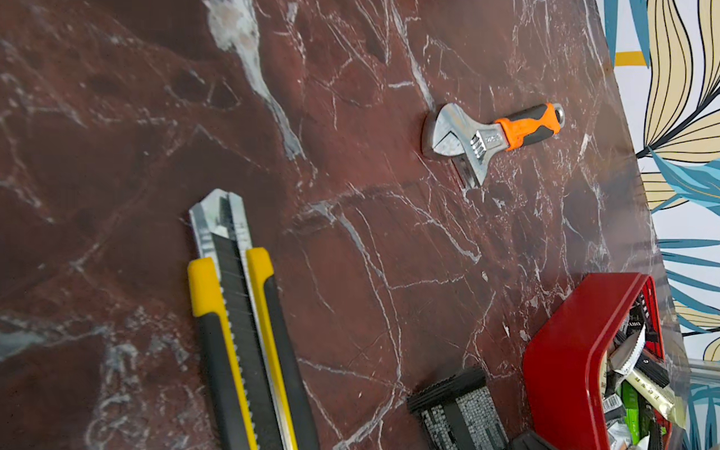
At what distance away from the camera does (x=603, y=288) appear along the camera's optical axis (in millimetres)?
336

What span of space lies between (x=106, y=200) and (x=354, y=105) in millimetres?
117

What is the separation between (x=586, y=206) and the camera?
0.39 metres

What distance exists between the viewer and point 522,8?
331mm

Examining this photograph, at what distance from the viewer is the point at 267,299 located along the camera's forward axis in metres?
0.15

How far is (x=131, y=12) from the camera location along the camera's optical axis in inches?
6.03

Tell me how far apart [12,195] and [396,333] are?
161mm

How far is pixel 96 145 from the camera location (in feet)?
0.47

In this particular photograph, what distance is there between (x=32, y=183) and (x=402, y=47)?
0.18 meters

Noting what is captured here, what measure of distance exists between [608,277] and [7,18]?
43.3 cm

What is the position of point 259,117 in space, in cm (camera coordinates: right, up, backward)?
(-4.2, 4.3, -17.7)

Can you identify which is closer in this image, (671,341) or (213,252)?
(213,252)

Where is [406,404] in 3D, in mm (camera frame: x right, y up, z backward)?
(28, -98, -210)

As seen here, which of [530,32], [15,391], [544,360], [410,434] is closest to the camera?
[15,391]

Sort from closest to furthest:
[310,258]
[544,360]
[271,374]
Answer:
[271,374] → [310,258] → [544,360]

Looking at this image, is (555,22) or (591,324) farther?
(555,22)

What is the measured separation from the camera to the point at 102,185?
5.58 inches

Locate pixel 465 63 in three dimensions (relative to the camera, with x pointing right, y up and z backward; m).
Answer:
(0.078, 0.108, -0.273)

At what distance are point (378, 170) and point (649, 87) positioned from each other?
50.2 cm

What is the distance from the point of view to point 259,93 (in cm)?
17.8

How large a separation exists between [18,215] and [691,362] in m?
1.06

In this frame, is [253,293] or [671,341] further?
[671,341]

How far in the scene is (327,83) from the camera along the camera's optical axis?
0.20 meters
